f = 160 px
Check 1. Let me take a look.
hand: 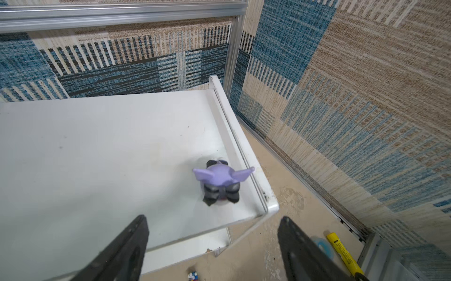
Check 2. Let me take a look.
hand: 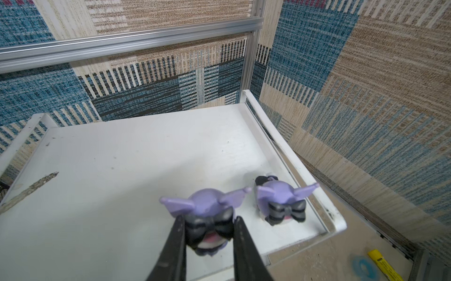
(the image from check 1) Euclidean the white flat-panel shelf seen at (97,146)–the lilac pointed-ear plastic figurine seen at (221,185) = 5.9 inches
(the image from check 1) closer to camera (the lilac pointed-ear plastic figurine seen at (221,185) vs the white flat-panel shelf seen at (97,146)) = The lilac pointed-ear plastic figurine
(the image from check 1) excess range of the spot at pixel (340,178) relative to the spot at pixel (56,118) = 12.4 inches
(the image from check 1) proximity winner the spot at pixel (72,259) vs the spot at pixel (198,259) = The spot at pixel (72,259)
